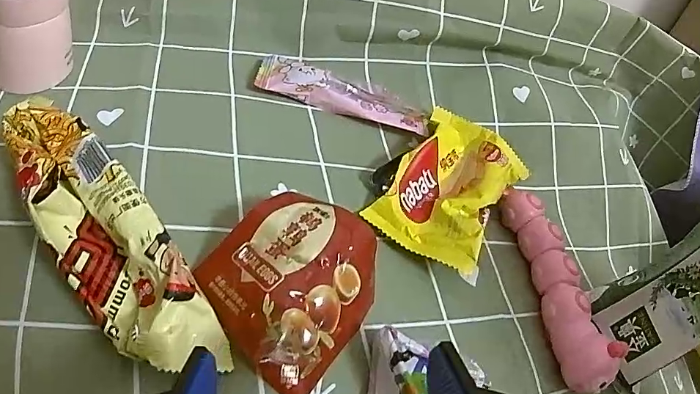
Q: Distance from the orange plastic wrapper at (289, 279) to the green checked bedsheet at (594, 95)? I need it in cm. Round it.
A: 32
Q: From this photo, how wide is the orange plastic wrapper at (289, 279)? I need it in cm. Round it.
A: 8
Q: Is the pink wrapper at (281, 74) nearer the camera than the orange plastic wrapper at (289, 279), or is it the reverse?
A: orange plastic wrapper
